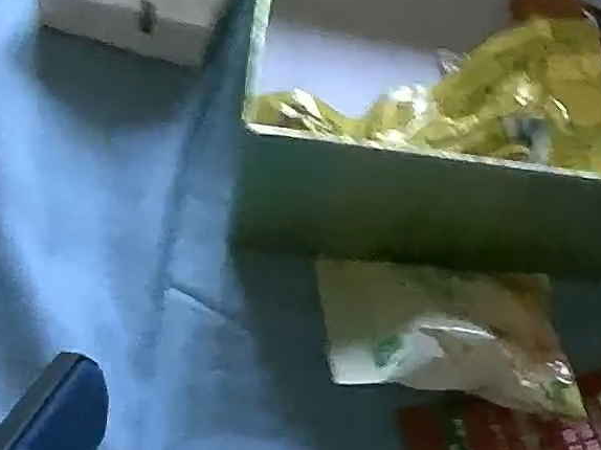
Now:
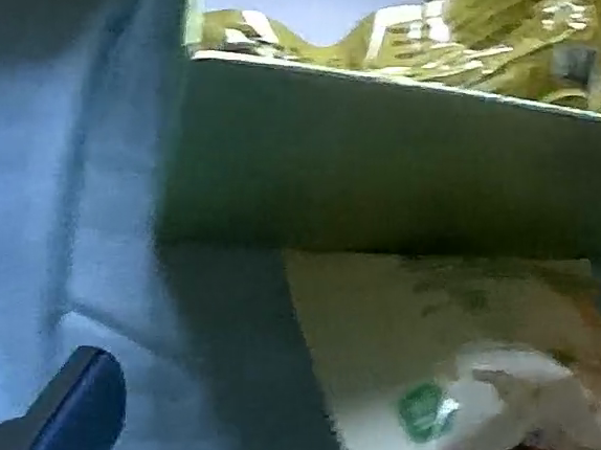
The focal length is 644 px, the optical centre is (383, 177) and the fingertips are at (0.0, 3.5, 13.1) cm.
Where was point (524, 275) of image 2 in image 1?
[484, 280]
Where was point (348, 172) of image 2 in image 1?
[352, 203]
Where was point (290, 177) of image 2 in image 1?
[317, 210]
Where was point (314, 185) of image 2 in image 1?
[333, 216]
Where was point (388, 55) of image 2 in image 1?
[395, 123]
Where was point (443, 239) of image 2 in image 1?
[426, 254]
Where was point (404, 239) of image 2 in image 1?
[398, 253]
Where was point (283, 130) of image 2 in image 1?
[306, 176]
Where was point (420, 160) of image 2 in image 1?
[397, 196]
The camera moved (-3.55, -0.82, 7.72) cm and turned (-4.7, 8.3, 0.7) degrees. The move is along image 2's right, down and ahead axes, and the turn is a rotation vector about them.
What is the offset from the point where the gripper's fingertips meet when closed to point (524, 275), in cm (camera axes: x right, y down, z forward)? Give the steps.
Match in image 1: (484, 280)
Lens distortion: small
Without the rotation = (484, 280) rotated by (4.7, -8.3, -0.7) degrees = (390, 225)
Disparity in x = 390 - 524 = -134 px
Pixels from centre = 390 - 383 = 7 px
Depth = (focal length * move right - pixels from centre * move ahead) / disparity = (644 * (-3.55) - 7 * 7.72) / (-134) = (-2286.2 - 54.04) / (-134) = -2340.24 / (-134) = 17.5 cm
Right of the camera ~ 3.9 cm
Down from the camera ~ 2.8 cm
Offset = (right, down, depth) - fingertips = (3.9, 2.8, 17.5) - (0.0, 3.5, 13.1) = (3.9, -0.7, 4.4) cm
Between the fingers? no
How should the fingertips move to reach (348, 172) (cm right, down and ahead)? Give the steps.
Match in image 1: (352, 203)
Lens distortion: small
Without the rotation = (352, 203) rotated by (4.7, -8.3, -0.7) degrees = (257, 151)
Disparity in x = 257 - 348 = -91 px
Pixels from centre = 257 - 383 = -126 px
Depth = (focal length * move right - pixels from centre * move ahead) / disparity = (644 * (-3.55) - (-126) * 7.72) / (-91) = (-2286.2 - (-972.72)) / (-91) = -1313.48 / (-91) = 14.4 cm
Right of the camera = (x - centre x) * depth / focal length = (348 - 383) * 14.4 / 644 = -0.8 cm
Down from the camera = (y - centre y) * depth / focal length = (172 - 177) * 14.4 / 644 = -0.1 cm
Offset = (right, down, depth) - fingertips = (-0.8, -0.1, 14.4) - (0.0, 3.5, 13.1) = (-0.8, -3.6, 1.3) cm
Between the fingers? no
